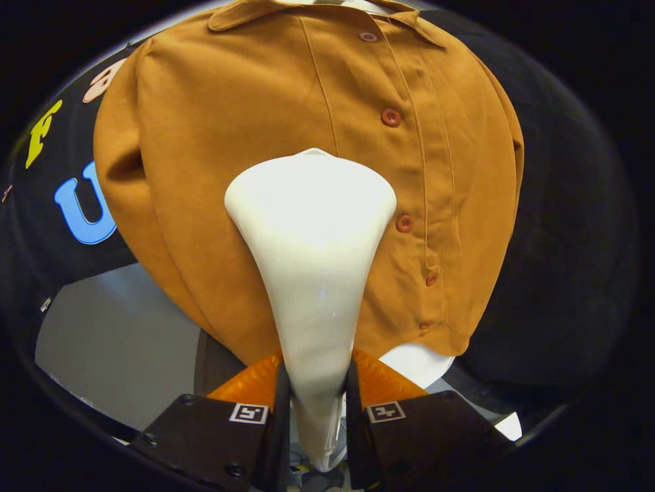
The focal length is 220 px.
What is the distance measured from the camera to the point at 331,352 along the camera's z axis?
10.2 centimetres

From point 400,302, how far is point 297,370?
149mm

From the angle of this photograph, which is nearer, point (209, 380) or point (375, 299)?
point (209, 380)

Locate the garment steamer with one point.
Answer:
(312, 231)

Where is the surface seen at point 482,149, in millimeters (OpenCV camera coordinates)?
(158, -114, 166)

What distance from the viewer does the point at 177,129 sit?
10.5 centimetres

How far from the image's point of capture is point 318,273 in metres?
0.106

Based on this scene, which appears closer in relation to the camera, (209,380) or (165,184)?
(165,184)

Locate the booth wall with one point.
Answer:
[560,238]

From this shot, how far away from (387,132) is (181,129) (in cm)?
14.7

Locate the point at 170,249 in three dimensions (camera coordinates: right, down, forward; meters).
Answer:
(-0.117, 0.001, 0.138)

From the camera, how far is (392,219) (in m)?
0.177

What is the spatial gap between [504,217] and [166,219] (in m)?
0.334

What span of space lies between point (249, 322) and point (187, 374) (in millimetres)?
81

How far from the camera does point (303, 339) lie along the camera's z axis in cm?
10.2

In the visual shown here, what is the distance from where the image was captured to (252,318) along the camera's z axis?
172 millimetres

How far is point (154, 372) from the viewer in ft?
0.401

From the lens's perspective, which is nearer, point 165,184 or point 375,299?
point 165,184

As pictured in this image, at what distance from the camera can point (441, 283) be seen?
226 mm
